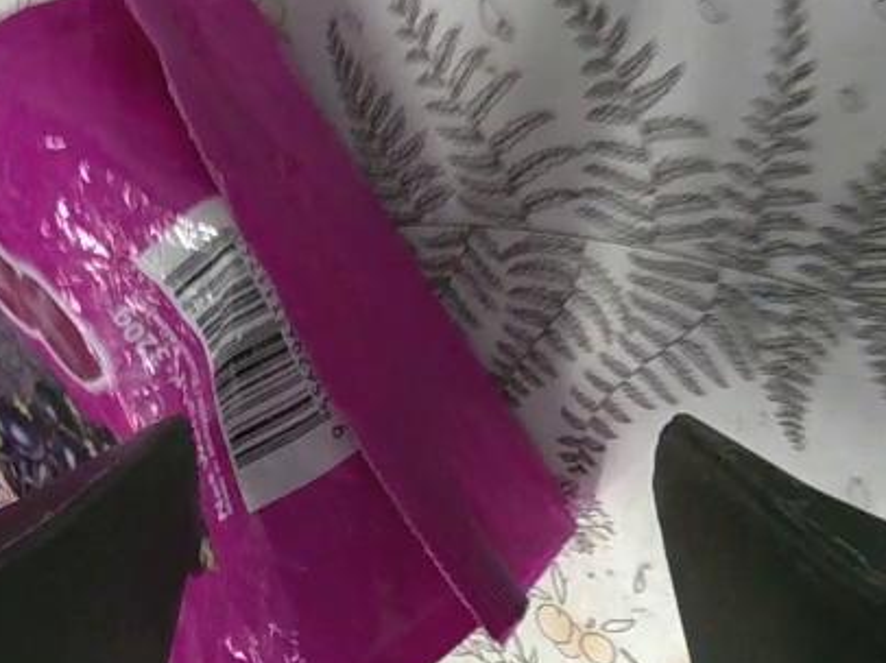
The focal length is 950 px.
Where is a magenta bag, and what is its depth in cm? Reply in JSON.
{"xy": [232, 306], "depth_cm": 15.0}
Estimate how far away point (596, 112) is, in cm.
16.4
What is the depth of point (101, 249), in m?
0.155
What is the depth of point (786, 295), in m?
0.155
